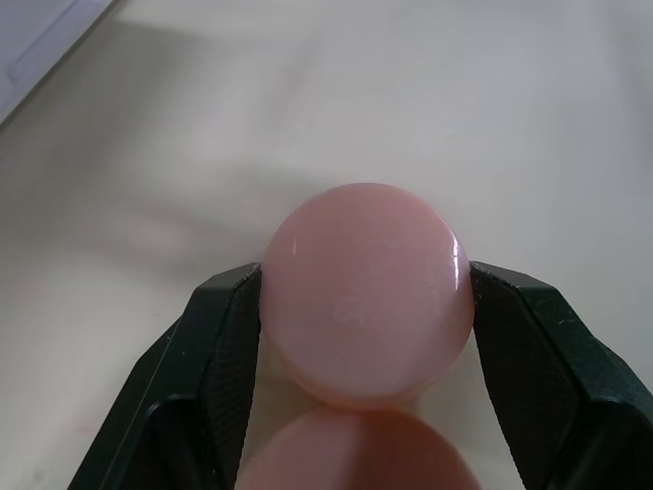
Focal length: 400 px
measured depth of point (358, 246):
9.5 cm.
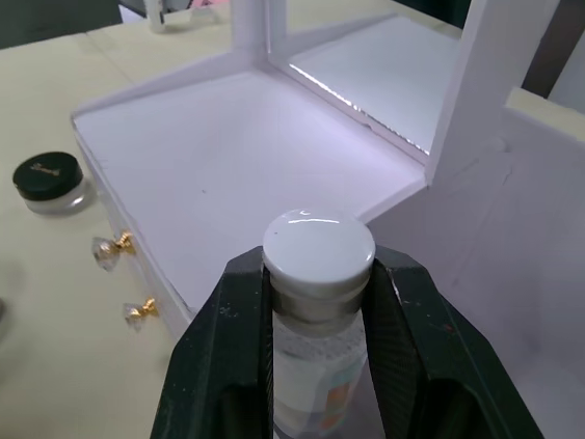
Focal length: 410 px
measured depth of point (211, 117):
22.0 cm.
